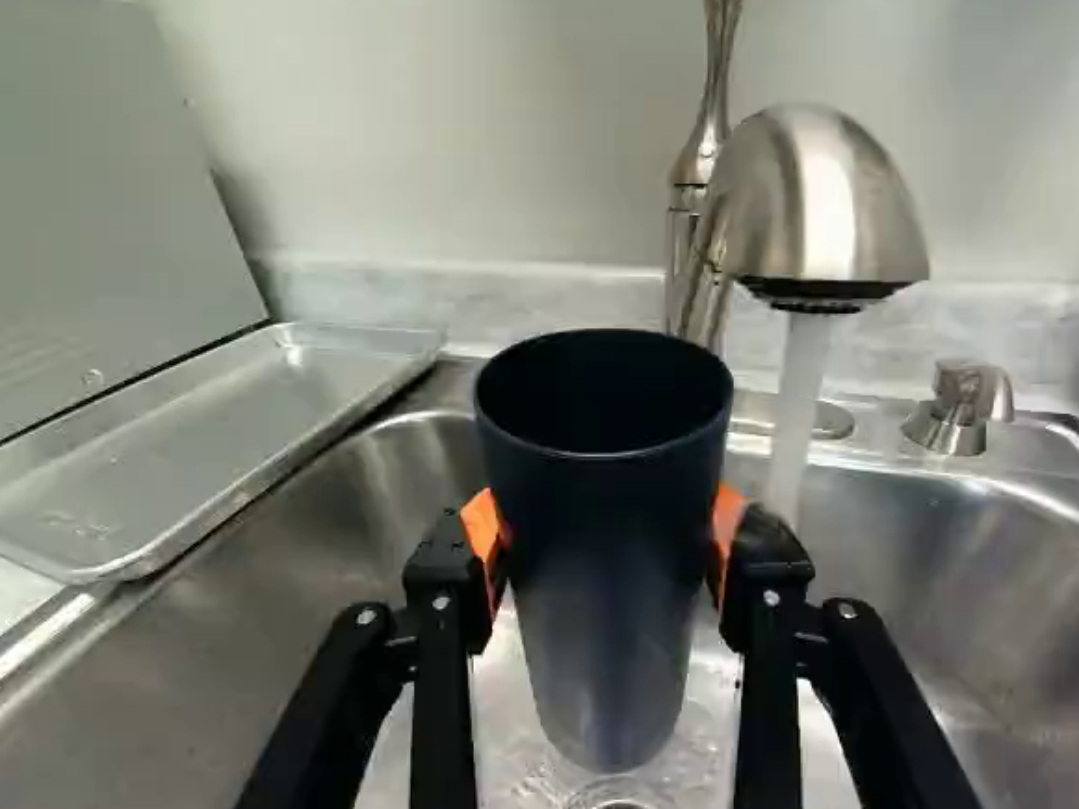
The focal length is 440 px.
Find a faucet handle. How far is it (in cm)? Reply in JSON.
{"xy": [714, 88], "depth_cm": 26.3}
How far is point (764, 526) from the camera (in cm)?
13.5
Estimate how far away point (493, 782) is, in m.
0.333
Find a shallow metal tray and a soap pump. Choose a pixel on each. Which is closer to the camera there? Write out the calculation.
Shallow metal tray: at (214, 438), depth ≈ 36.0 cm
Soap pump: at (959, 407), depth ≈ 31.3 cm
Depths: 31.3 < 36.0
Closer: soap pump
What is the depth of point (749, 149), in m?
0.144
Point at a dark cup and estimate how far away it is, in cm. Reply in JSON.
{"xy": [611, 577], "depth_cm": 11.9}
